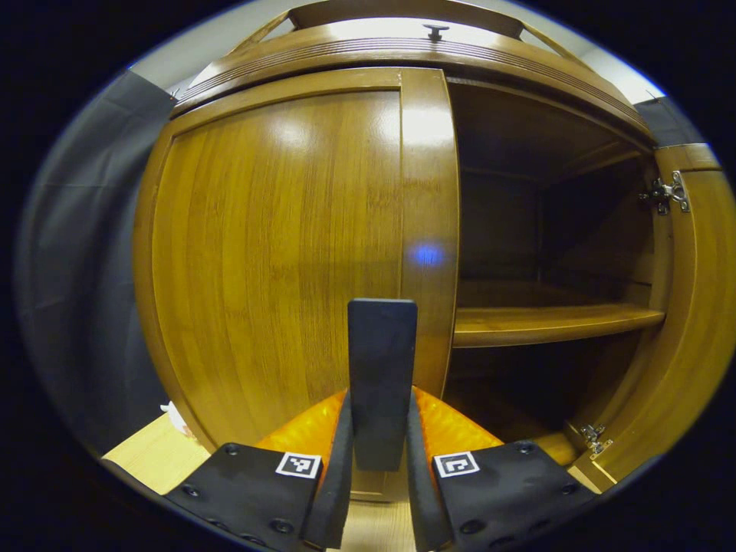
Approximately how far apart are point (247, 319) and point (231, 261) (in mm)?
46

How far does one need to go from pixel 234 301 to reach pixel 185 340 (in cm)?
7.9

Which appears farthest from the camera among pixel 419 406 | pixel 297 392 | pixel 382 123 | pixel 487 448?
pixel 297 392

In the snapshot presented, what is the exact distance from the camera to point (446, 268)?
134mm

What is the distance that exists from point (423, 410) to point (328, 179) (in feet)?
0.496

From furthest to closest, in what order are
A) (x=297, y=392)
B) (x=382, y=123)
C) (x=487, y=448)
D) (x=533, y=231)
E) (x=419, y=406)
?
(x=533, y=231) → (x=297, y=392) → (x=382, y=123) → (x=419, y=406) → (x=487, y=448)

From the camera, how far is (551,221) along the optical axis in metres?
0.343

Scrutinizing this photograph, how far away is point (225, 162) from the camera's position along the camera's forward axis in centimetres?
13.3

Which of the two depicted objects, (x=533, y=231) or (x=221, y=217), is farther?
(x=533, y=231)

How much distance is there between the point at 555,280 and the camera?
0.331 m

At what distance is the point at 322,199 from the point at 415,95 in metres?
0.102

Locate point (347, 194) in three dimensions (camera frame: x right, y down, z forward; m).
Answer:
(-0.012, -0.054, 0.135)

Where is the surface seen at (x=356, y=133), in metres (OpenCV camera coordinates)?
(-0.008, -0.099, 0.127)

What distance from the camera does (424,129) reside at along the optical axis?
0.121m

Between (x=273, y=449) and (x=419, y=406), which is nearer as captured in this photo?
(x=273, y=449)

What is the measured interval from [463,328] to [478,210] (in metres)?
0.322

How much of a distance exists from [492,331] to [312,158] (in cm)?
17.4

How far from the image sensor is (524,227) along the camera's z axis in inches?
15.39

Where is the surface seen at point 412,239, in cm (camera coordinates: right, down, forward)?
(2.5, -2.3, 13.5)

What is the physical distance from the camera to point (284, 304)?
149mm

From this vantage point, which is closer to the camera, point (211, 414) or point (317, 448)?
point (317, 448)

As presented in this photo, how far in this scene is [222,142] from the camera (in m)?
0.130

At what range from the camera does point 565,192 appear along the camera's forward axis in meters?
0.286
